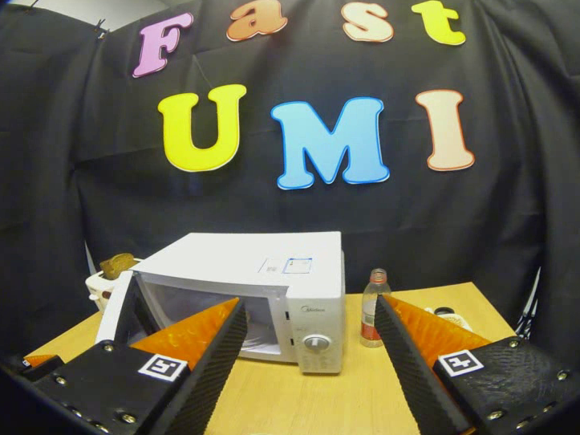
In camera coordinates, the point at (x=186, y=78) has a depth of 74.3 cm.
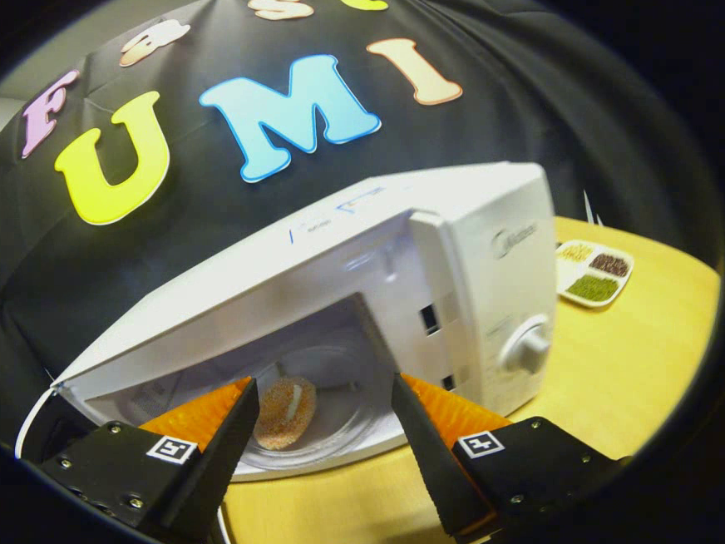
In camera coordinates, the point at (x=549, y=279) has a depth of 12.4 cm.
